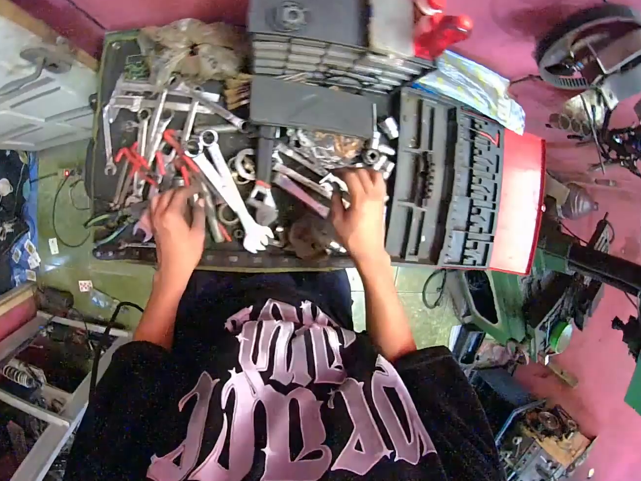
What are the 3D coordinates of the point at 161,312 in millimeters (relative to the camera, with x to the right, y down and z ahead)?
(-222, 105, 379)

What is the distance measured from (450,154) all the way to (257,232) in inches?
18.63

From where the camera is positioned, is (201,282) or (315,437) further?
(201,282)

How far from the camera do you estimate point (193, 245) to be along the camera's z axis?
0.41m

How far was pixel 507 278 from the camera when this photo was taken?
108.5 centimetres

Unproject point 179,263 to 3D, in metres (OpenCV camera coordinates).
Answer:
(-0.199, 0.033, 0.396)

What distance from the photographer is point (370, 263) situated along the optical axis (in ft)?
1.41

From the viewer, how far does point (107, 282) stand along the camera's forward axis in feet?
4.04

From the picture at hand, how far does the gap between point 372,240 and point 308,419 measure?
257 mm

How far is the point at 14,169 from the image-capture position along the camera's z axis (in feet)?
2.77

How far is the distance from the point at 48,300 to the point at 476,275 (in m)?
2.21

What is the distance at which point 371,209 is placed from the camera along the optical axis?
420 millimetres

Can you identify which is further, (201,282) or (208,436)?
(201,282)

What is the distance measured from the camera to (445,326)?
5.294 feet

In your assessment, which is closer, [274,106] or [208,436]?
[208,436]

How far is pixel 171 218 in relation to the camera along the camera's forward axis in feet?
1.28

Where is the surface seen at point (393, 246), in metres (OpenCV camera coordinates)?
(0.158, 0.012, 0.645)

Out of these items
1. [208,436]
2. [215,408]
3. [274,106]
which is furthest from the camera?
[274,106]

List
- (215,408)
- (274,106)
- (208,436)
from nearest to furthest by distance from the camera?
(208,436)
(215,408)
(274,106)

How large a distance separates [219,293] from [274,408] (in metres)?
0.29

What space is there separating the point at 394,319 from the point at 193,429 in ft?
1.03

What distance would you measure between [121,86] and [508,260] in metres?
1.02

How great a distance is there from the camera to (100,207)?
496 millimetres
